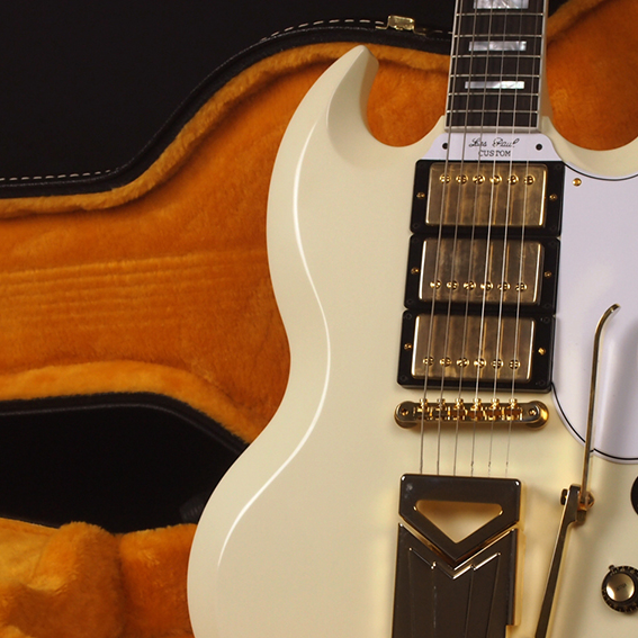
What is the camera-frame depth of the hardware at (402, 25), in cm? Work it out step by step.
Edges: (377, 25), (427, 33)
Actual span parallel to the image plane ≈ 3.2 cm
Span in the image = √((427 - 377)² + (33 - 25)²) = 51 px
Focal length ≈ 2120 px
Depth = focal length × actual span / span in the image = 2120 × 3.2 / 51 = 133.0 cm
